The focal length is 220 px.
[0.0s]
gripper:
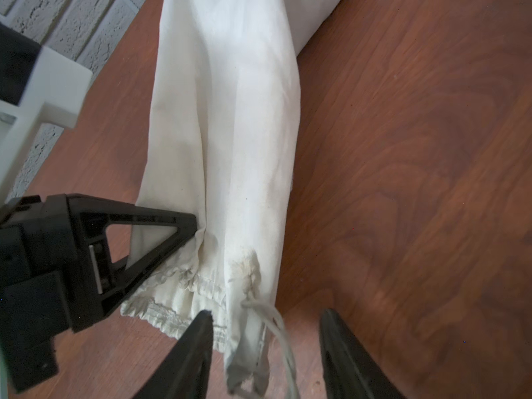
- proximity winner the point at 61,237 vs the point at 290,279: the point at 61,237
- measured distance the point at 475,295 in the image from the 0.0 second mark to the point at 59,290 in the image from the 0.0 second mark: 18.8 cm
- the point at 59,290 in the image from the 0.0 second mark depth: 9.9 cm
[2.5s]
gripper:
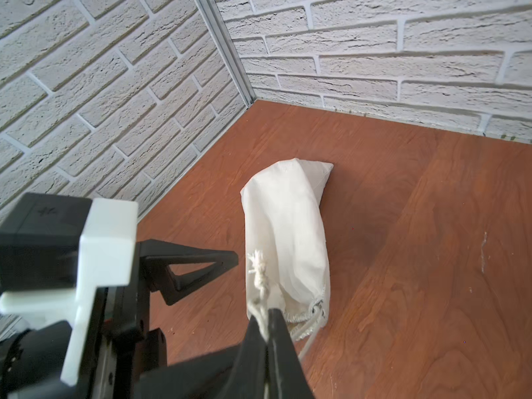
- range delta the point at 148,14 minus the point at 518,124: 19.4 cm
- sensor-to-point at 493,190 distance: 30.6 cm
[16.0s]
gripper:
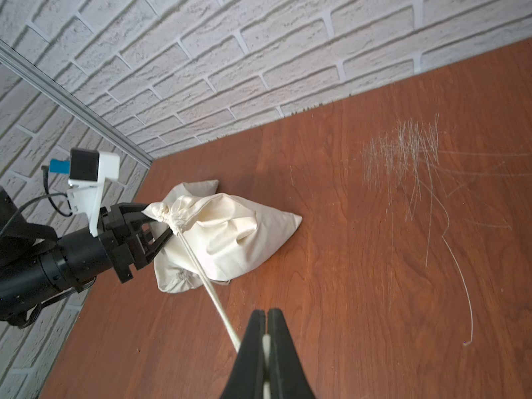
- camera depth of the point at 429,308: 26.6 cm
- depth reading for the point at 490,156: 30.7 cm
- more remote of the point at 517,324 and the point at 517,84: the point at 517,84
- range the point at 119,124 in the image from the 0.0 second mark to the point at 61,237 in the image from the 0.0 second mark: 26.6 cm
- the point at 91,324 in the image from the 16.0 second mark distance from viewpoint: 58.6 cm
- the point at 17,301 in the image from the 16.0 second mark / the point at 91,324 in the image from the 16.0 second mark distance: 43.5 cm
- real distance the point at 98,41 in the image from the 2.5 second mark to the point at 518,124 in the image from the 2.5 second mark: 79.2 cm
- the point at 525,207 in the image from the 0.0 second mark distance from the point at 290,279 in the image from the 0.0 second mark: 12.1 cm
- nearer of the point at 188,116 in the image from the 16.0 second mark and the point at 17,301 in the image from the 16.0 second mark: the point at 17,301 in the image from the 16.0 second mark
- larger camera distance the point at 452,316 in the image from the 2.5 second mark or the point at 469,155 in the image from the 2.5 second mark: the point at 469,155 in the image from the 2.5 second mark
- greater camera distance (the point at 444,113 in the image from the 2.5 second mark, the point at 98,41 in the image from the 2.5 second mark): the point at 98,41 in the image from the 2.5 second mark
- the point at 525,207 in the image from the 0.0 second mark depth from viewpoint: 10.2 cm
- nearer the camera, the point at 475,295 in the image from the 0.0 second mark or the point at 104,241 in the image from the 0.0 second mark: the point at 475,295 in the image from the 0.0 second mark
